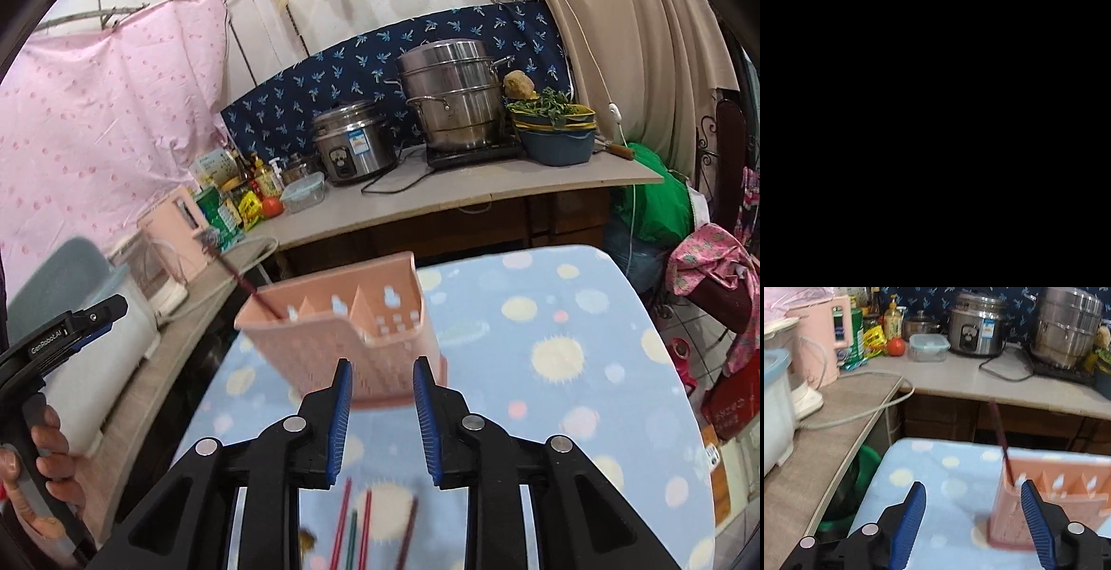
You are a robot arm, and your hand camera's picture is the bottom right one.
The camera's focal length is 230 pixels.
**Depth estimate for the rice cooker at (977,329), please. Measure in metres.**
0.806 m

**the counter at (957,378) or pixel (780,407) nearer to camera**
Pixel (780,407)

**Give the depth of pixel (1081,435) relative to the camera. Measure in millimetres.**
810 mm

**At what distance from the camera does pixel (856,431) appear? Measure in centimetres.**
43.9 cm

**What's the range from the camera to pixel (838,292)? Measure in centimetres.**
82.1 cm

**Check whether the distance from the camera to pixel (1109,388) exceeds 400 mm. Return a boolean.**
True

